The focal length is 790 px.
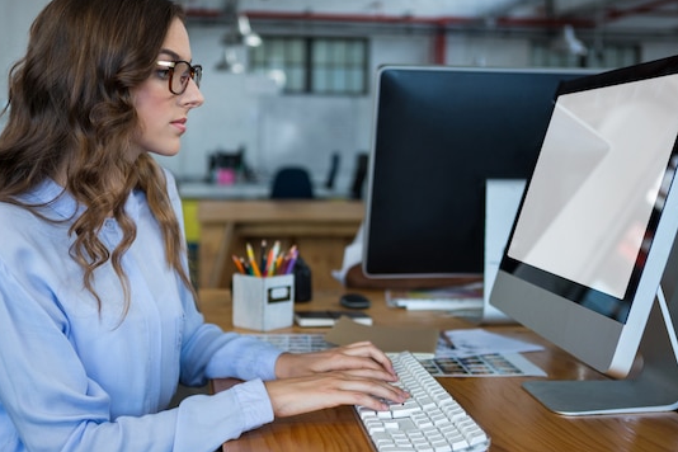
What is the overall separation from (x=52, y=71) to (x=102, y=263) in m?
0.26

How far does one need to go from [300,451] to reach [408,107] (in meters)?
0.83

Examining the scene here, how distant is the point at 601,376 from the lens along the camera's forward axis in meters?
1.21

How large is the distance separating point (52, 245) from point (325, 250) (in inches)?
111

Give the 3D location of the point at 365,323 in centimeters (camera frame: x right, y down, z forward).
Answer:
(5, 19, 156)

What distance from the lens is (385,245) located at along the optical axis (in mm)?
1625

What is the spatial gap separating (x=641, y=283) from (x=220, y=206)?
3.27 metres

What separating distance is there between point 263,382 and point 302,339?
16.9 inches

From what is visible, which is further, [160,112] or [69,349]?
[160,112]

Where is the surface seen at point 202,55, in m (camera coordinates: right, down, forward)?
(-1.95, -2.44, 11.25)

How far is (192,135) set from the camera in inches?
445

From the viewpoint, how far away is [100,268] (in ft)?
3.43

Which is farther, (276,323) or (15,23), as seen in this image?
(15,23)

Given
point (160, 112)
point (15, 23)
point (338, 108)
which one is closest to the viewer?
point (160, 112)

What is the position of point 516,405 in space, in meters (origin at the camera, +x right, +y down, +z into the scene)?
(0.24, 0.24, 1.06)

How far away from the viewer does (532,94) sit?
1565mm

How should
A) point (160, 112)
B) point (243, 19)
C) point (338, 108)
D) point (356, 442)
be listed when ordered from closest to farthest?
1. point (356, 442)
2. point (160, 112)
3. point (243, 19)
4. point (338, 108)

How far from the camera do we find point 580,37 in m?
11.1

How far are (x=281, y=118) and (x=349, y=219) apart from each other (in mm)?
8146

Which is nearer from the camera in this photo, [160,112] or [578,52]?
[160,112]

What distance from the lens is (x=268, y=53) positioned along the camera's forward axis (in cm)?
1153

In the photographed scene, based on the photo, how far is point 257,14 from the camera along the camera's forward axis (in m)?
11.0

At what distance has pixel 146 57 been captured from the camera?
1.06 metres
